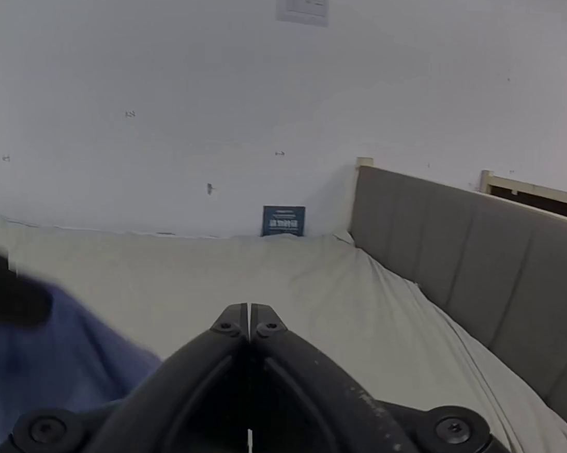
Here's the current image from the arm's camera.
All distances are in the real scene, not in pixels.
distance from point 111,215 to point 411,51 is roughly 152 cm
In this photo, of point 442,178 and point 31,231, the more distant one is point 442,178.
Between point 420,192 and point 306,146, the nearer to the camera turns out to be point 420,192.
